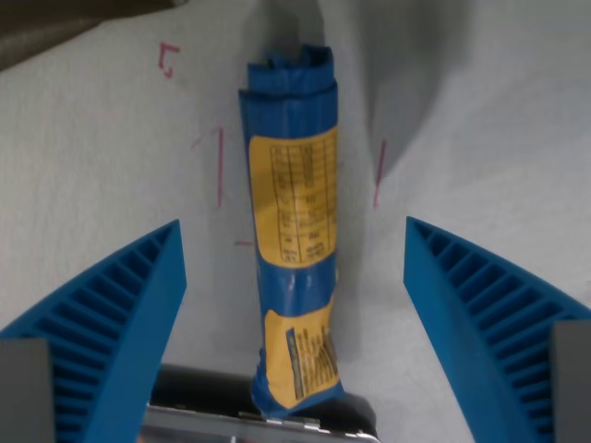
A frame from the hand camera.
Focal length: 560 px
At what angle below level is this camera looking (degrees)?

About 66 deg

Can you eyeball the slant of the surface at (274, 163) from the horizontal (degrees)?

About 31 deg

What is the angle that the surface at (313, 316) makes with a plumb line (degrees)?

About 70 deg

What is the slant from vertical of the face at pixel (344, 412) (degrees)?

About 85 deg

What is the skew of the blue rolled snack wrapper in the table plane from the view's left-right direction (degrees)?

About 87 deg

